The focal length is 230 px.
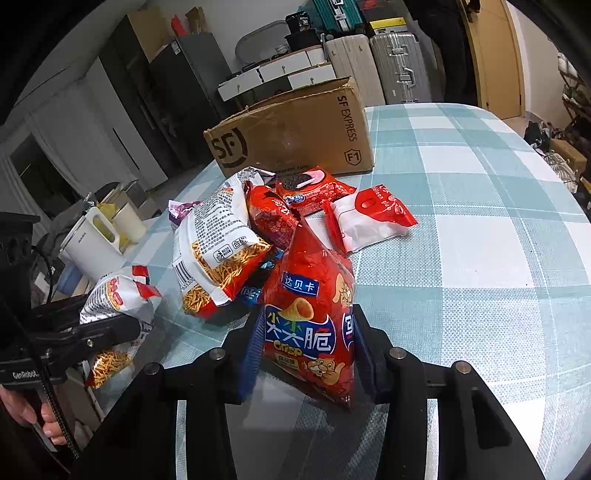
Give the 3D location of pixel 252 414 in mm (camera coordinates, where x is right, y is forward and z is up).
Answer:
(-34, 116, -100)

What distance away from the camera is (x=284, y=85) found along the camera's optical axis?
5.226 ft

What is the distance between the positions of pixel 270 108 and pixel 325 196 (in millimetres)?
120

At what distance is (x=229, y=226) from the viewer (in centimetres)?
13.5

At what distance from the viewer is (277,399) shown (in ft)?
0.392

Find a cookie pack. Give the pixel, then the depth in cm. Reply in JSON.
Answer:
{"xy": [310, 186], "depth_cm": 21.9}

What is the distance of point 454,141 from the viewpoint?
250 millimetres

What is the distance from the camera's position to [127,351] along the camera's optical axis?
0.118 meters

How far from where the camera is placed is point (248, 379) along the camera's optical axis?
72 mm

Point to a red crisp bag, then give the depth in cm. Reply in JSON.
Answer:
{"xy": [310, 317], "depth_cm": 9.2}

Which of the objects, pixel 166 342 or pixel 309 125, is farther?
pixel 309 125

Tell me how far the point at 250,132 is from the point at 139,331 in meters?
0.238

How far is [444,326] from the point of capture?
116 mm

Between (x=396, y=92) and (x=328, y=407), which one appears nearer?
(x=328, y=407)

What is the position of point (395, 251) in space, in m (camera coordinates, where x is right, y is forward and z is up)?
(0.070, 0.166, 0.004)

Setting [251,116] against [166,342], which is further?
[251,116]

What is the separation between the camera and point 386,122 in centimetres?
36.8

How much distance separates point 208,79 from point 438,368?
2530mm

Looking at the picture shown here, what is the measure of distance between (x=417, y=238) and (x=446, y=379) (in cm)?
12.7
